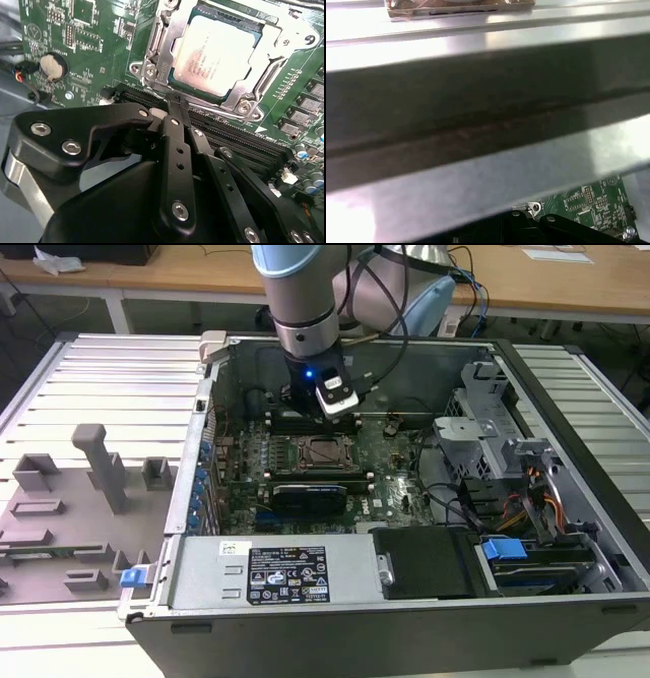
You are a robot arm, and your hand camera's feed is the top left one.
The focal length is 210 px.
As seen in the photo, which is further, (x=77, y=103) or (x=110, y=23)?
(x=77, y=103)

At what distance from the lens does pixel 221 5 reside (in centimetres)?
11.8

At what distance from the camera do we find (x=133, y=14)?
0.135 meters

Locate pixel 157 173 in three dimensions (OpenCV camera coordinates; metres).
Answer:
(-0.002, 0.019, 0.080)

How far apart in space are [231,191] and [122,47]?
4.63 inches

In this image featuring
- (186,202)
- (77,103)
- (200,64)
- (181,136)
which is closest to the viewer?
(186,202)

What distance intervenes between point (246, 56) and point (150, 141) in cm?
7.6

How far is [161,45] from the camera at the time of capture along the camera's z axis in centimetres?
13.6

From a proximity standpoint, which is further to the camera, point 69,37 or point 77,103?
point 77,103

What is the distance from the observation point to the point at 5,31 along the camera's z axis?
184 mm

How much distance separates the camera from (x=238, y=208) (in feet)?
0.245

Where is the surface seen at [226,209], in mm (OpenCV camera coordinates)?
(22, 30, 73)

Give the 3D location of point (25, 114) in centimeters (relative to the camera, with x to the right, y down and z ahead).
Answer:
(-4.7, -0.2, 7.1)

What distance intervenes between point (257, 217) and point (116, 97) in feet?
0.376

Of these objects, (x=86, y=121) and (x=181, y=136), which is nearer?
(x=86, y=121)

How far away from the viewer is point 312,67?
12.8 centimetres

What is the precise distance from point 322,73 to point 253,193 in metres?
0.084

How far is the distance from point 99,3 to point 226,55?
0.088m

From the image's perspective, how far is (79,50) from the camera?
0.159 meters

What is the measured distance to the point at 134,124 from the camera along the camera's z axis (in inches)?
4.00

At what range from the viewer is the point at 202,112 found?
162 millimetres

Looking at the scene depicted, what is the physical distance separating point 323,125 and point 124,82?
0.144 metres

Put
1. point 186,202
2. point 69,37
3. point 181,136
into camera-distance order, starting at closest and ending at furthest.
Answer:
point 186,202, point 181,136, point 69,37
